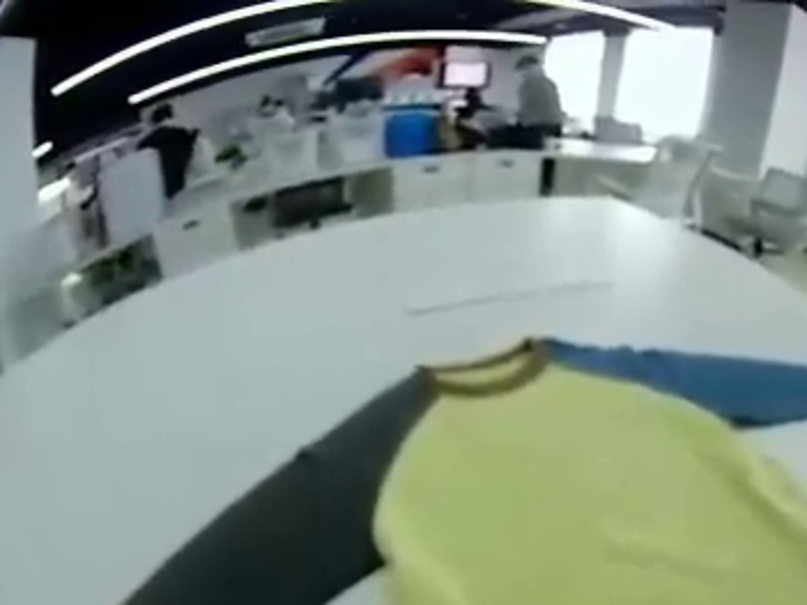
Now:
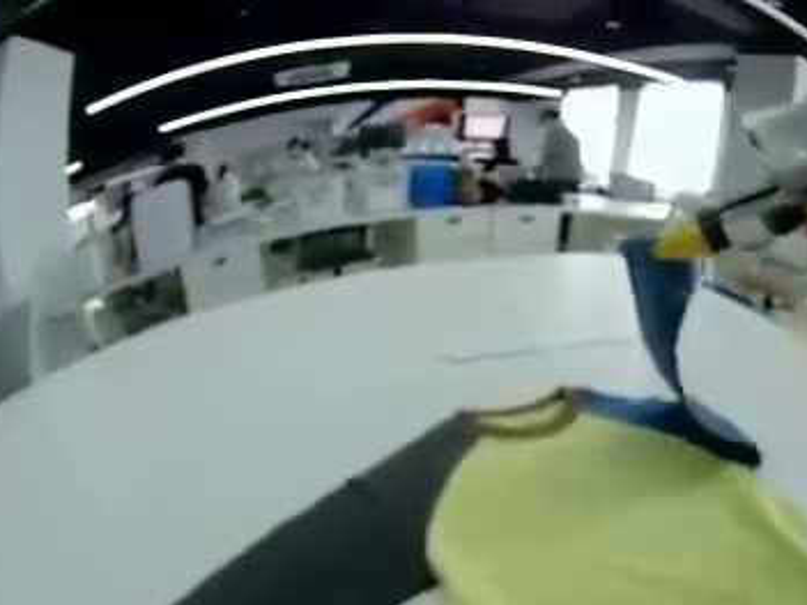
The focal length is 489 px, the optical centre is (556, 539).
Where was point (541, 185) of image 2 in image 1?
[522, 130]
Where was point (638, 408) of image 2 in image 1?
[608, 358]
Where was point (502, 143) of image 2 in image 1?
[476, 90]
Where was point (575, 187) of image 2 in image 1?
[558, 132]
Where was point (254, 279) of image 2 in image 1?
[227, 239]
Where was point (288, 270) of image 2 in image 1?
[263, 227]
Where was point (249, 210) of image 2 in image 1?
[223, 171]
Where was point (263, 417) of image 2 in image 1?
[218, 388]
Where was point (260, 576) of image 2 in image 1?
[209, 563]
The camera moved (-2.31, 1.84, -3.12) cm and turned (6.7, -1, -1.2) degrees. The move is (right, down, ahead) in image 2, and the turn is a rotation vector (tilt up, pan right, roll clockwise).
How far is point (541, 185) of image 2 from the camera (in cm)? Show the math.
Same point in image 1: (522, 130)
Lens distortion: too large to triangulate
Estimated depth ~ 221.8 cm
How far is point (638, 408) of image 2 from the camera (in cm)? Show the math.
Same point in image 1: (608, 358)
Lens distortion: too large to triangulate
Estimated depth ~ 53.9 cm
